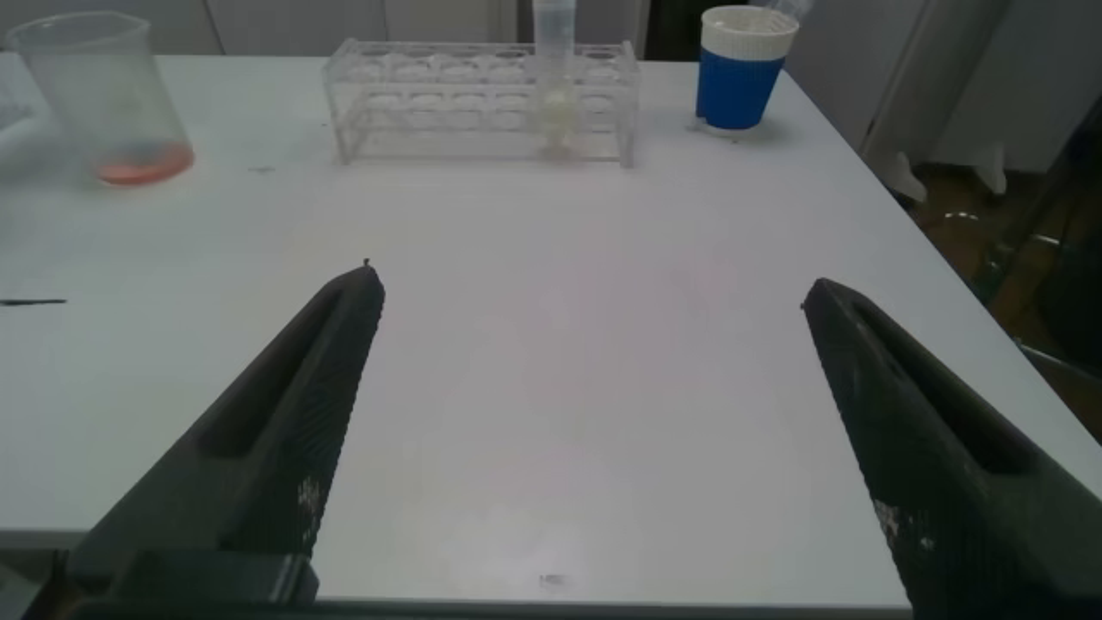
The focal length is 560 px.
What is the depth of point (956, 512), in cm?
7.5
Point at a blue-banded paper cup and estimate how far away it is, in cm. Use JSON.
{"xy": [748, 35], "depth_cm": 43.3}
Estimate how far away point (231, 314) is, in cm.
32.3
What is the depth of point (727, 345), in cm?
30.8
